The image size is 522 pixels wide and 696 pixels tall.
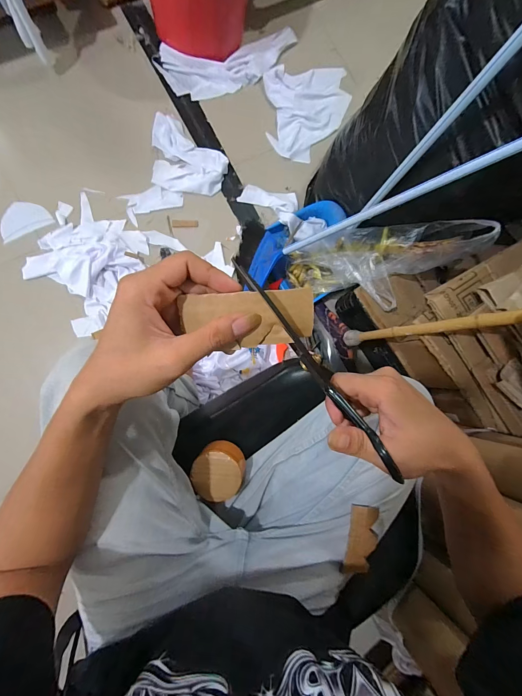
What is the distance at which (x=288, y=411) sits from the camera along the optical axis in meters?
0.570

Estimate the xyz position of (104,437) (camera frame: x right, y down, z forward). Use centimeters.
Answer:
(-13.9, 8.0, 26.3)

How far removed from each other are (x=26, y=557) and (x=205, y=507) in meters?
0.234

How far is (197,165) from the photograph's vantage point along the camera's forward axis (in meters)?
0.945

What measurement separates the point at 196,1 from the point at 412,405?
1.192 m

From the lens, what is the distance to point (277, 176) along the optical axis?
101.8cm

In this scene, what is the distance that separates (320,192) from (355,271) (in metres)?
0.322

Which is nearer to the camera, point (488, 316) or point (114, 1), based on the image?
point (488, 316)

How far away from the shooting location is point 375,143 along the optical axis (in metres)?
0.765

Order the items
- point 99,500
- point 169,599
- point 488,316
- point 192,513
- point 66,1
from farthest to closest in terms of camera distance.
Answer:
1. point 66,1
2. point 488,316
3. point 192,513
4. point 169,599
5. point 99,500

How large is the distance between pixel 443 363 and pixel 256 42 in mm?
1200

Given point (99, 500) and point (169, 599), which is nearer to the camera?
point (99, 500)

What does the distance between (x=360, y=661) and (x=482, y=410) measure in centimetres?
59.1

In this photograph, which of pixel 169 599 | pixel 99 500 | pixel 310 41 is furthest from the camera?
pixel 310 41

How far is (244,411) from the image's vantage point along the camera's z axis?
0.561m

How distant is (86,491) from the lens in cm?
28.7

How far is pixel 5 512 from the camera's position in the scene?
261mm

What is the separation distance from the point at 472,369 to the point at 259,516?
52.3 cm

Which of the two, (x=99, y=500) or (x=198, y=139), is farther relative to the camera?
(x=198, y=139)

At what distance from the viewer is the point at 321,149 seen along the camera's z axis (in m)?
1.030

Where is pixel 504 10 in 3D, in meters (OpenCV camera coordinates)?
(0.382, -0.531, 0.485)

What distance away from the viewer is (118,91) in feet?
3.130

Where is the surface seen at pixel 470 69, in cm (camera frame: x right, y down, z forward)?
(37.6, -50.2, 55.4)
